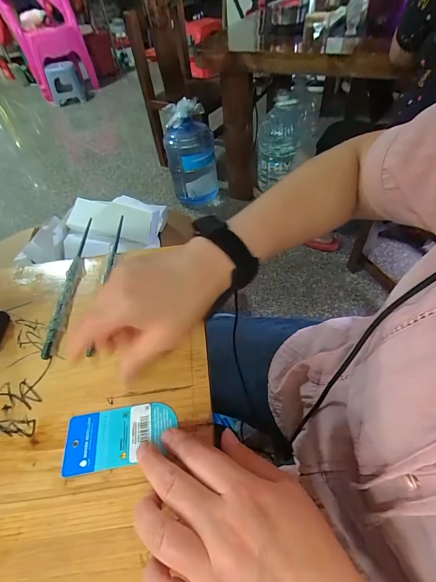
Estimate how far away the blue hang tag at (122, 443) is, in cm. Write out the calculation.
Edges: (64, 448), (178, 426)
Actual size ≈ 9.8 cm
Size in pixels = sqrt((178 - 64)^2 + (448 - 426)^2) = 116 px
Focal length ≈ 300 px
Depth = focal length * actual size / size in pixels = 300 * 9.8 / 116 = 25.3 cm
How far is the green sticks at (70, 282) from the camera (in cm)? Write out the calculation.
Edges: (91, 218), (45, 359)
Actual size ≈ 18.6 cm
Size in pixels = sqrt((91 - 45)^2 + (359 - 218)^2) = 148 px
Depth = focal length * actual size / size in pixels = 300 * 18.6 / 148 = 37.7 cm
